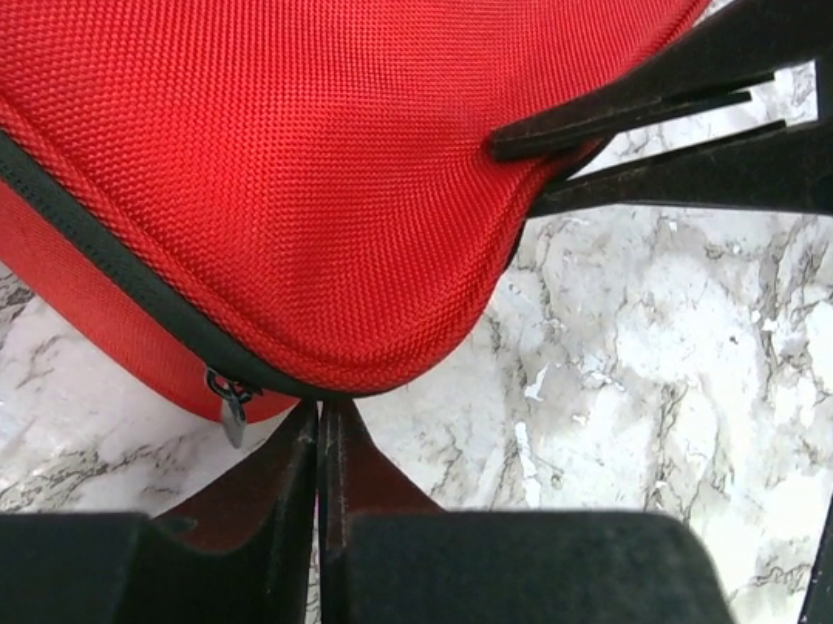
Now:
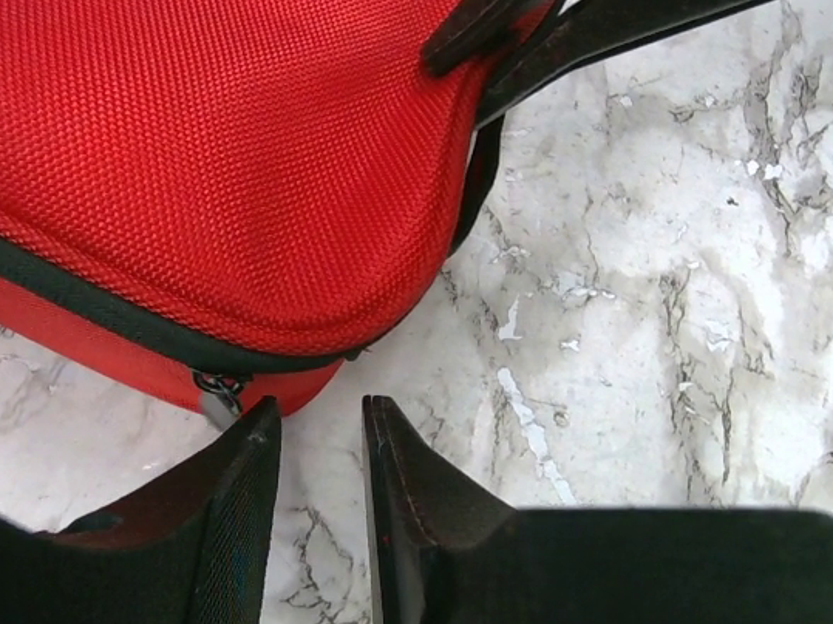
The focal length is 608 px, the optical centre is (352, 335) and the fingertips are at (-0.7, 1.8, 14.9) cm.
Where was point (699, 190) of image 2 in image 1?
[711, 321]
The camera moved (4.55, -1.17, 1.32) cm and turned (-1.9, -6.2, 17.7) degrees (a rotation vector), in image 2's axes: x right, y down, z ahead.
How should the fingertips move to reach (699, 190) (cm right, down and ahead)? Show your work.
Same point in image 1: (711, 321)
Lens distortion: small
Without the rotation = (711, 321) rotated by (1.9, 6.2, -17.7) degrees = (780, 172)
Disparity in x = 780 - 699 = 81 px
Pixels from centre = 780 - 352 = 428 px
Depth = (focal length * move right - pixels from centre * move ahead) / disparity = (608 * 4.55 - 428 * 1.32) / 81 = (2766.4 - 564.96) / 81 = 2201.44 / 81 = 27.2 cm
Right of the camera ≈ 15.7 cm
Down from the camera ≈ -6.6 cm
Offset = (right, down, depth) - fingertips = (15.7, -6.6, 27.2) - (-0.7, 1.8, 14.9) = (16.4, -8.4, 12.3) cm
Between the fingers? no
